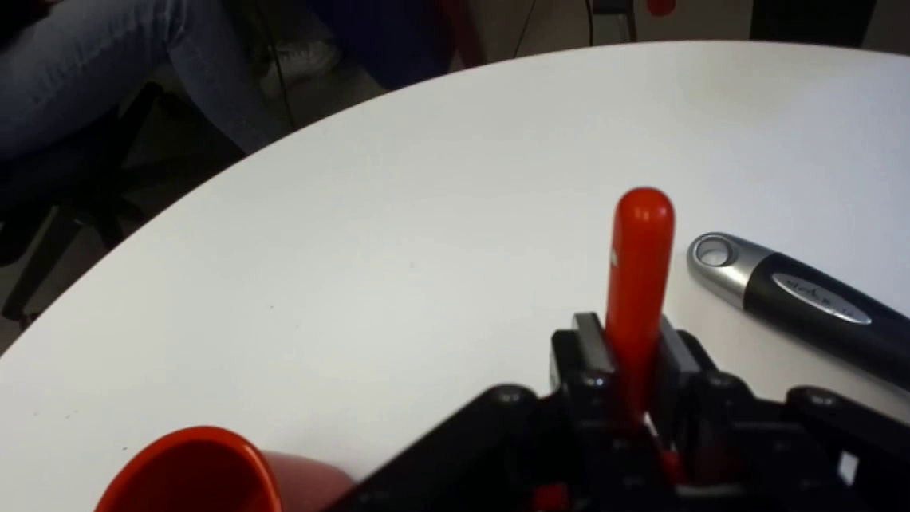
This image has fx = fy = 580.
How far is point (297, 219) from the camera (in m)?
0.366
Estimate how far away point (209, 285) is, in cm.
36.8
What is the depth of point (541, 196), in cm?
31.8
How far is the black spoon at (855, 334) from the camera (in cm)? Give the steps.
True span: about 2.6 cm
Edges: (843, 359), (874, 299)
Apparent span = sqrt((874 - 843)^2 + (359 - 299)^2) = 68 px
Depth = focal length * true span / apparent span = 580 * 2.6 / 68 = 22.2 cm
